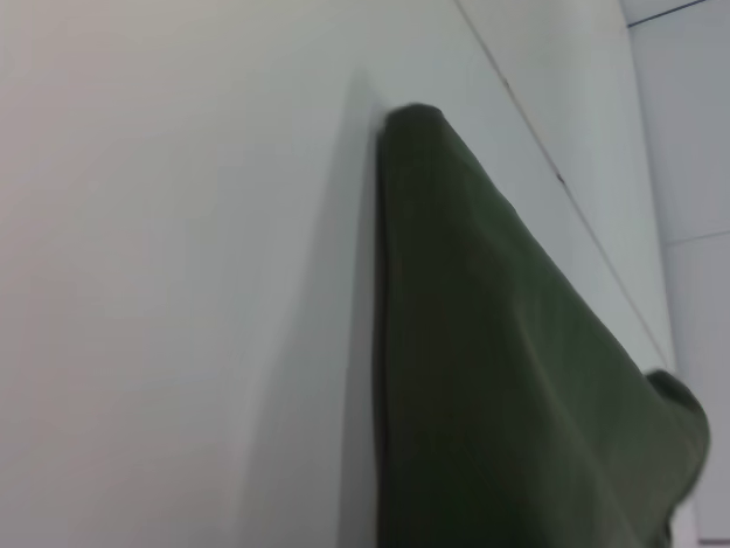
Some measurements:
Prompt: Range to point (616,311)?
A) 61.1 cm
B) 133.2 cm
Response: A) 61.1 cm

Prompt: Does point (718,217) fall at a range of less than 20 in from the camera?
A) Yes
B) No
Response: B) No

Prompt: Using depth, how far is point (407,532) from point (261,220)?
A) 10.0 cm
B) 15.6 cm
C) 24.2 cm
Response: A) 10.0 cm

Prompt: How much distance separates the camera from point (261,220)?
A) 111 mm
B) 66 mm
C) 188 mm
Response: C) 188 mm

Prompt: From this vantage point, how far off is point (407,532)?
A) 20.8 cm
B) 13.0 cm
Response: A) 20.8 cm

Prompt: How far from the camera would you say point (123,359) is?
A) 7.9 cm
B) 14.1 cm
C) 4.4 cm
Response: B) 14.1 cm

